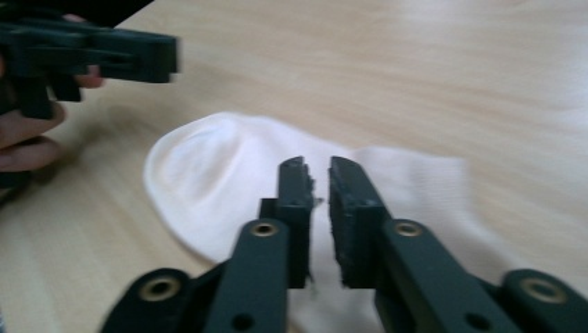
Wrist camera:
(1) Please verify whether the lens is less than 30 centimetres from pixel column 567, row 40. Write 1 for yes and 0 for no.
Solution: 1
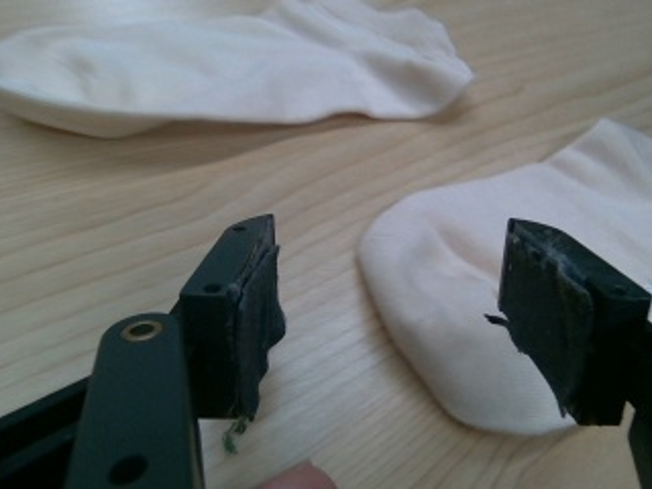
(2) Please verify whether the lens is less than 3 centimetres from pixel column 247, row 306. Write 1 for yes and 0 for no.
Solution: 0
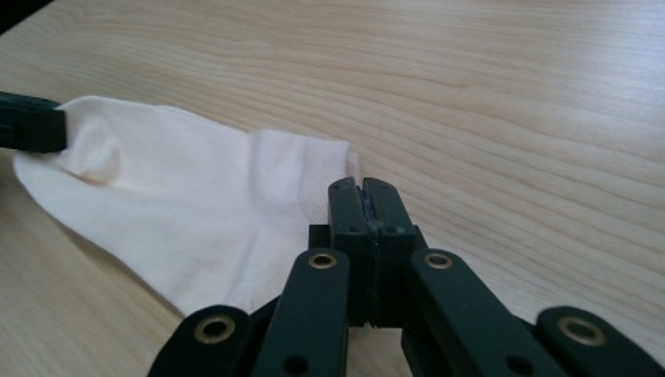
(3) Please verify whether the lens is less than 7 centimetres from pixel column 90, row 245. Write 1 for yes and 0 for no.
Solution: 0
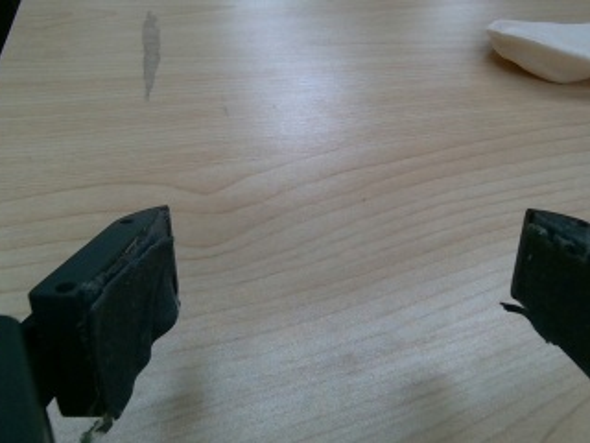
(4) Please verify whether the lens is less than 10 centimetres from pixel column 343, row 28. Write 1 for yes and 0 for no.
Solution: 0
